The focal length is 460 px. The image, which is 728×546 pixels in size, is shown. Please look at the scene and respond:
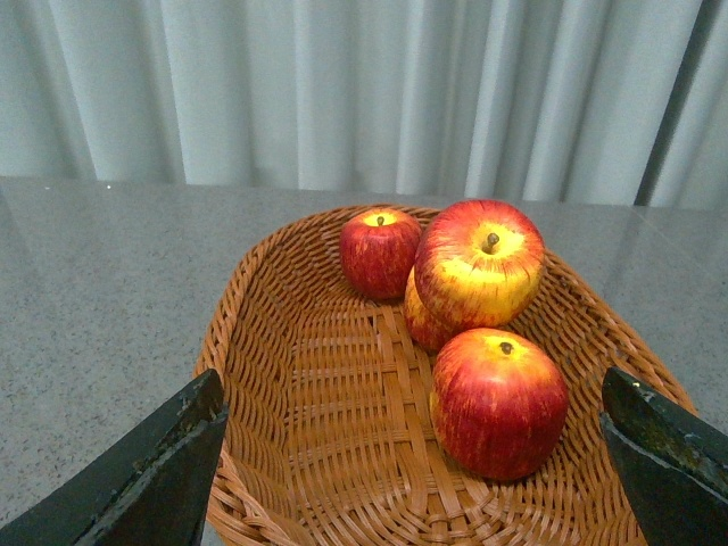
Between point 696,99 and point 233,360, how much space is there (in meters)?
0.643

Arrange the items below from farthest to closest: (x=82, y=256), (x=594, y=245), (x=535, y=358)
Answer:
(x=594, y=245) > (x=82, y=256) > (x=535, y=358)

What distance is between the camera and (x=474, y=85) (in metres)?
0.596

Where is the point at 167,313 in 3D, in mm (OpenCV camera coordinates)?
(-163, 28, 377)

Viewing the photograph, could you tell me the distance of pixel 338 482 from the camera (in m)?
0.231

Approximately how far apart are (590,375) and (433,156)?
445mm

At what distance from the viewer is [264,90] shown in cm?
62.8

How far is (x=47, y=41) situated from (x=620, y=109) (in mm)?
760

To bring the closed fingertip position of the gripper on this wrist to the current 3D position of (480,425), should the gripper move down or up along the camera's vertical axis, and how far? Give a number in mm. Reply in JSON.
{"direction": "down", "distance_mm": 47}

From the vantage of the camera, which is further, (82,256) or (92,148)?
(92,148)

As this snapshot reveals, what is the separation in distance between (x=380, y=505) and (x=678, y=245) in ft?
1.643

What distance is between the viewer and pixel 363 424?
0.266m

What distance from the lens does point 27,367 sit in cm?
31.4

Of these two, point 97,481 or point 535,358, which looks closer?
point 97,481

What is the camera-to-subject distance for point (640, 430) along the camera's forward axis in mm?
86

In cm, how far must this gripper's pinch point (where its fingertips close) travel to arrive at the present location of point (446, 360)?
13.7

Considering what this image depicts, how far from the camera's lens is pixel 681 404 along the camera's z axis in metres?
0.209

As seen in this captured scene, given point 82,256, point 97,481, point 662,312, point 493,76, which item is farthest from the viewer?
point 493,76

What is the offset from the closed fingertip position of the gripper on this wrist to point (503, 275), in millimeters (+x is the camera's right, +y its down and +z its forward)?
(63, -23, 130)

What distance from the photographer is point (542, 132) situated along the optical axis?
0.607m

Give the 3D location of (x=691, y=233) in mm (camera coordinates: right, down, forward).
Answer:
(410, -57, 563)

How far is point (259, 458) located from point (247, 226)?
361 mm

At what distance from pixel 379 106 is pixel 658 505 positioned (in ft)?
2.012

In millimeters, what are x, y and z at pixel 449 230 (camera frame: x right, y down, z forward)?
(47, -27, 246)

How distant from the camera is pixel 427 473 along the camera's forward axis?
0.780ft

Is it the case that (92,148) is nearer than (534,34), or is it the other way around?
(534,34)

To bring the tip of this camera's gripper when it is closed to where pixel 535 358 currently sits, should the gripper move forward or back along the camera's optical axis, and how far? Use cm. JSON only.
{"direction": "forward", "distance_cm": 11.9}
